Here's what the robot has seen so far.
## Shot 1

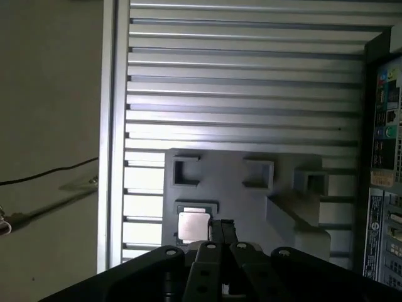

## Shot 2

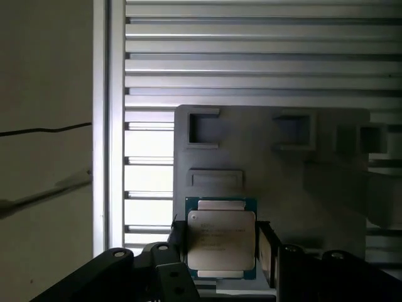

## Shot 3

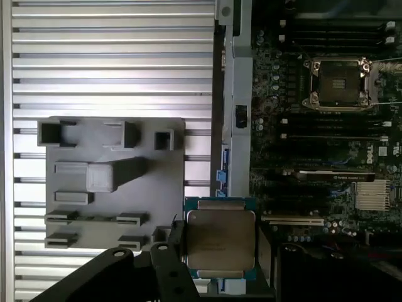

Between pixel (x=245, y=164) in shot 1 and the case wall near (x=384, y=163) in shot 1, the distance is 16.9 centimeters.
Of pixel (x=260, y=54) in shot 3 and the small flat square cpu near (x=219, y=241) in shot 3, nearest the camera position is the small flat square cpu near (x=219, y=241) in shot 3.
